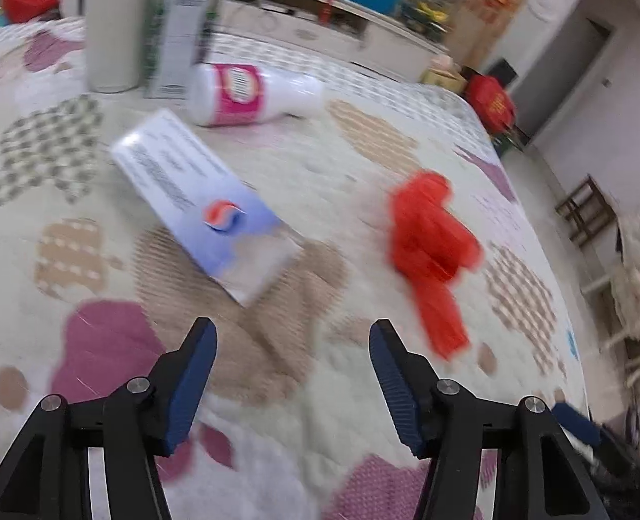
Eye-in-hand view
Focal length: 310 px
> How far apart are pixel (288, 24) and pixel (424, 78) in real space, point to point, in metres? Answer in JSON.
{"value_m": 0.800}
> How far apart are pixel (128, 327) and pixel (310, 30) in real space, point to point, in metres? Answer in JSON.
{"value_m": 1.635}
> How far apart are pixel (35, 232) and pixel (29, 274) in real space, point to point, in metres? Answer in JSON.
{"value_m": 0.027}
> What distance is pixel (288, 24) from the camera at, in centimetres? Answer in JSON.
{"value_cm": 123.2}
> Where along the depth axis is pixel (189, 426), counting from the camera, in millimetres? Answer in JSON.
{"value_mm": 73}
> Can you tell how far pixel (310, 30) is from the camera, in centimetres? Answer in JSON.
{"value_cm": 126.4}
